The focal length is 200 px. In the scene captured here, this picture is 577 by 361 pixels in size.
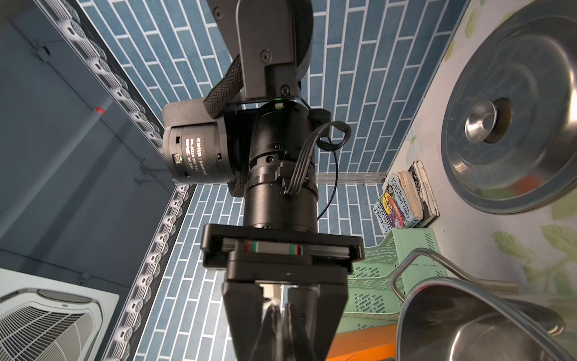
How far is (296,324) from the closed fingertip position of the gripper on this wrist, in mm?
19

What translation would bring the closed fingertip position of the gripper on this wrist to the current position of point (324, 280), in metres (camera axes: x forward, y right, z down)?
(-0.002, 0.019, -0.013)

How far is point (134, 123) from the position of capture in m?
0.693

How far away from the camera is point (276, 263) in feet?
0.304

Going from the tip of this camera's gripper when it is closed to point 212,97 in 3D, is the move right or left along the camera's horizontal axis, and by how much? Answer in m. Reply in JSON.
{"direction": "left", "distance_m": 0.048}

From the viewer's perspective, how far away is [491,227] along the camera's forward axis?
0.319 meters

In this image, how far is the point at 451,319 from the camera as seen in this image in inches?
9.44

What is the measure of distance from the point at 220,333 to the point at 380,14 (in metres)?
0.877

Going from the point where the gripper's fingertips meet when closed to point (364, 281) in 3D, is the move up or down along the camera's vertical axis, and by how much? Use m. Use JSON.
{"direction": "down", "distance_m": 0.182}

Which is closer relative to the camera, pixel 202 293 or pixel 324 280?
pixel 324 280

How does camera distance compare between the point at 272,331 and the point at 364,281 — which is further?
the point at 364,281

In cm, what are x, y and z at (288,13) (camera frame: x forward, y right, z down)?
(10.1, 0.3, -8.4)

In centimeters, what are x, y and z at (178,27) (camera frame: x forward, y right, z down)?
(47.7, -24.5, -36.8)

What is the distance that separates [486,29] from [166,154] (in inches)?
20.33

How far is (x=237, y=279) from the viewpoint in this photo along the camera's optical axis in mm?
88

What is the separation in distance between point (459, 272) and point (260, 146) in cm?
20.3

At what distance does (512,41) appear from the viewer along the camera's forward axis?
0.281 m

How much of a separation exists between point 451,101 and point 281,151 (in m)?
0.461

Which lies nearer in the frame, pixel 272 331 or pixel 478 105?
pixel 272 331

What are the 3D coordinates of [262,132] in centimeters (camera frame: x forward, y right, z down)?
(13.4, -1.3, -3.8)

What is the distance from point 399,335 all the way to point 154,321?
0.712 meters

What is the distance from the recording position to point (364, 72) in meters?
0.540

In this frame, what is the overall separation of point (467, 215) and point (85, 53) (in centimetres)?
96.0

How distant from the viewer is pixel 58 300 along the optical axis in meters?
1.271

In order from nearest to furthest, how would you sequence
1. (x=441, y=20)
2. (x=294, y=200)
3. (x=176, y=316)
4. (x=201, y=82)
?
(x=294, y=200)
(x=441, y=20)
(x=201, y=82)
(x=176, y=316)

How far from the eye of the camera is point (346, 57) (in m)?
0.516

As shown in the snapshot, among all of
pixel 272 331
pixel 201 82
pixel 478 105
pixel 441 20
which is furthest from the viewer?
pixel 201 82
